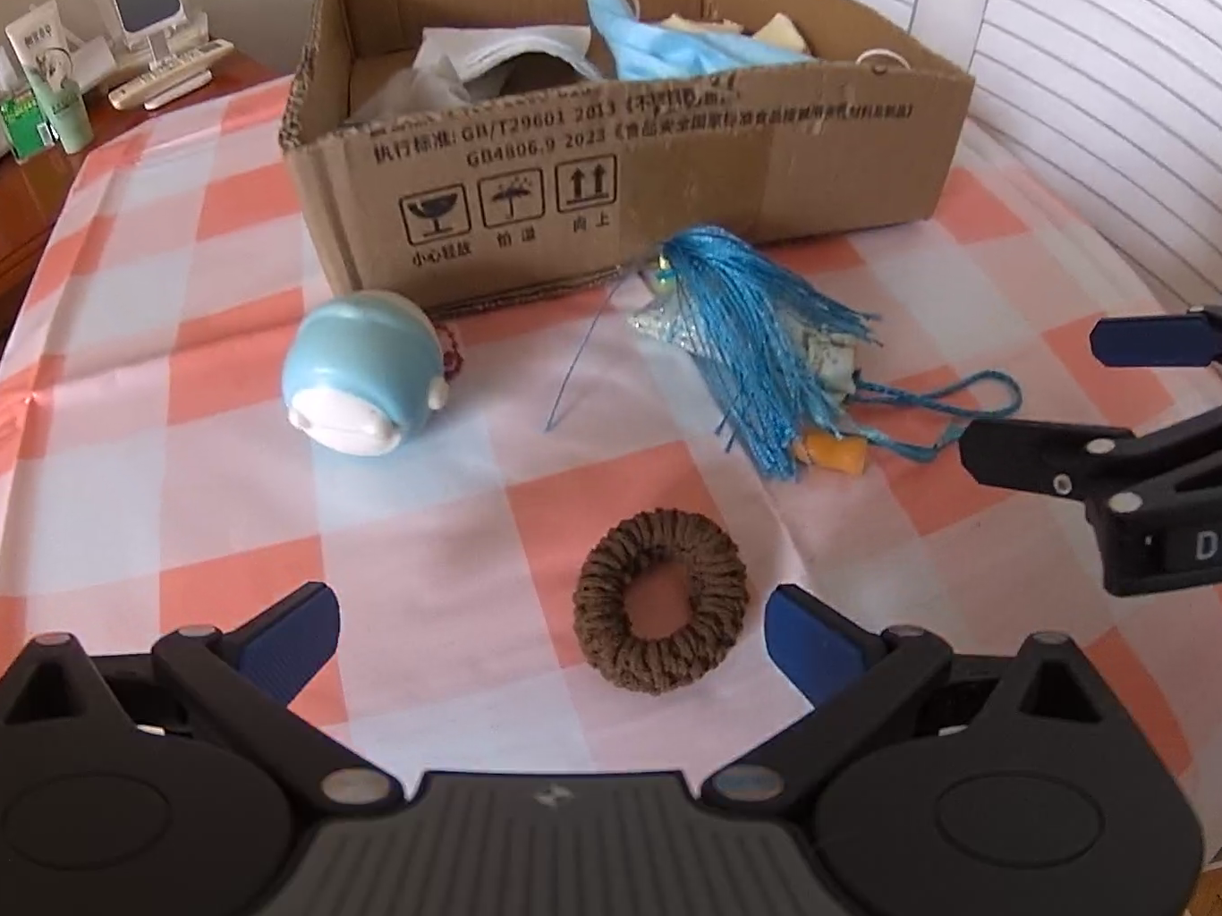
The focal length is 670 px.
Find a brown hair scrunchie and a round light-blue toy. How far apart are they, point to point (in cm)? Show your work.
Brown hair scrunchie: pixel (658, 600), depth ≈ 16.8 cm
Round light-blue toy: pixel (362, 385), depth ≈ 17.0 cm
Gap across the image ≈ 9.5 cm
Depth gap = 17.0 − 16.8 = 0.2 cm
Straight-line distance = √(gap across the image² + depth gap²) = √(9.5² + 0.2²) = 9.5 cm
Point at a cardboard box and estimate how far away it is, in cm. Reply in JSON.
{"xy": [649, 189], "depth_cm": 21.0}
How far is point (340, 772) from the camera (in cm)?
6.2
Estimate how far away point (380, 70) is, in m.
0.343
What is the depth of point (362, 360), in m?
0.170
